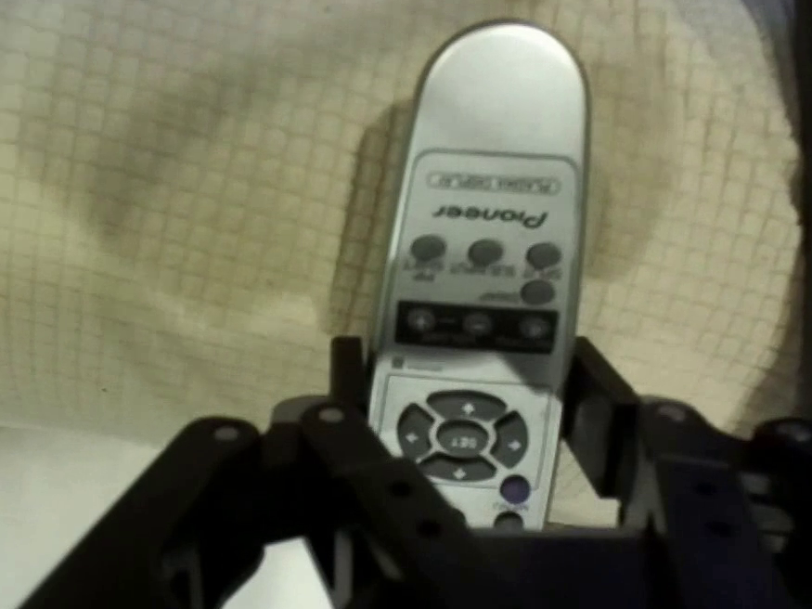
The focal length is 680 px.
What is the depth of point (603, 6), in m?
0.191
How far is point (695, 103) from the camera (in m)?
0.186
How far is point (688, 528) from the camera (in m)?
0.088
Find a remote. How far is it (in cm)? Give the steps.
Pixel: (472, 339)
Endpoints: (387, 258), (578, 287)
Size in pixels = √((578 - 387)² + (287 - 258)²) = 193 px
True size ≈ 4.2 cm
Distance = focal length · true size / size in pixels = 680 · 4.2 / 193 = 14.8 cm
